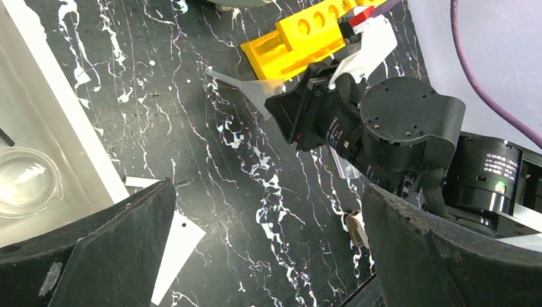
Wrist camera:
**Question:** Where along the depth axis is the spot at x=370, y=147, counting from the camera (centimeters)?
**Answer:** From where the picture was taken, the spot at x=370, y=147 is about 25.2 centimeters away.

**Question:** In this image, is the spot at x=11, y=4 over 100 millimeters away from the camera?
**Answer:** Yep.

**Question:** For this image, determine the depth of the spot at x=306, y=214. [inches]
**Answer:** The distance from the camera to the spot at x=306, y=214 is 20.4 inches.

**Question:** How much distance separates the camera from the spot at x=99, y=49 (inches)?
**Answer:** The distance from the camera to the spot at x=99, y=49 is 14.3 inches.

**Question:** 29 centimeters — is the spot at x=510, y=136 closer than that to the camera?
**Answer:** Nope.

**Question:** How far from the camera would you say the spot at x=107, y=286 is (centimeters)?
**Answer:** In camera coordinates, the spot at x=107, y=286 has a depth of 9.0 centimeters.

